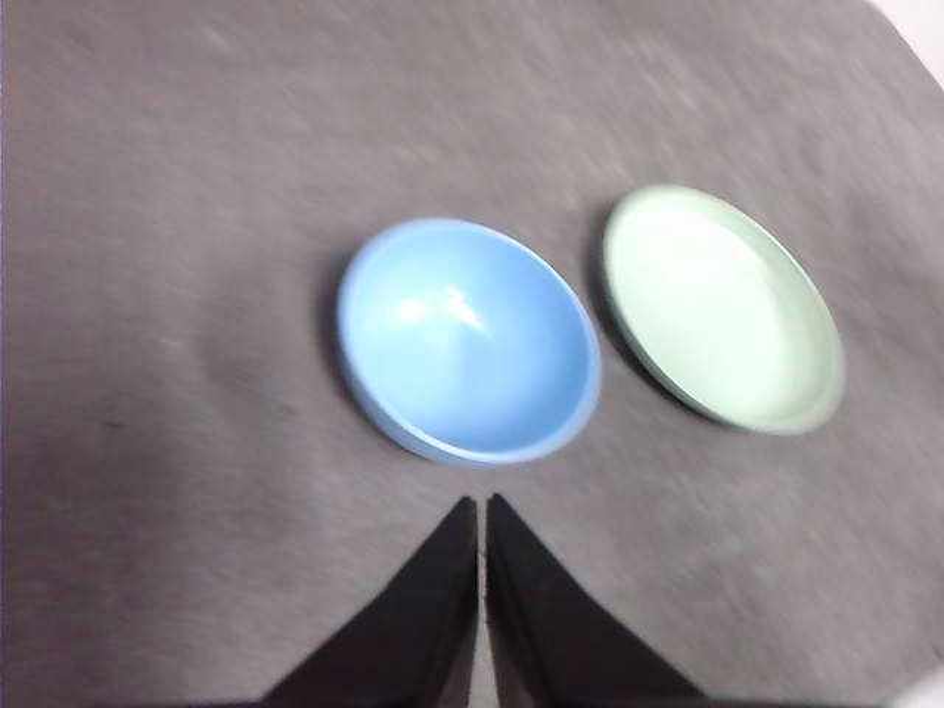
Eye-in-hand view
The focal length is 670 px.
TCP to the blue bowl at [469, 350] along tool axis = 25.8 centimeters
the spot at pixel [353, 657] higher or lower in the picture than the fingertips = lower
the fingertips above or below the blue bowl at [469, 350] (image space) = below
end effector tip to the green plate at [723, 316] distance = 42.3 centimeters
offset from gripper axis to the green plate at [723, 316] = 17.9 centimeters to the right and 7.8 centimeters down
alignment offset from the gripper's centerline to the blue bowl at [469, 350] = 0.9 centimeters to the left and 6.2 centimeters down
